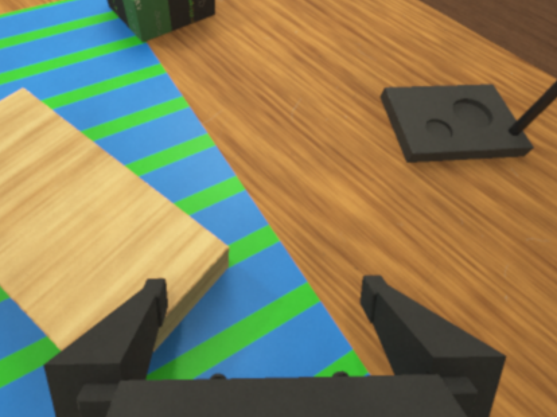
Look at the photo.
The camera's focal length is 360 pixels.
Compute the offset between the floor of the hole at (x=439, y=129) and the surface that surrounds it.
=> 0.3 cm
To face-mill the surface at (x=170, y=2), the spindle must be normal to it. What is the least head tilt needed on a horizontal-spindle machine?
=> 0°
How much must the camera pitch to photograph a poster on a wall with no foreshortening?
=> 59°
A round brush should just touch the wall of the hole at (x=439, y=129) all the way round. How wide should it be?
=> 2.1 cm
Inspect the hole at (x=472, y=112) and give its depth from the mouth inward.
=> 0.5 cm
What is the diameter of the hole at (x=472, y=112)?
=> 3.2 cm
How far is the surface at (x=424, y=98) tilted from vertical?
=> 90°
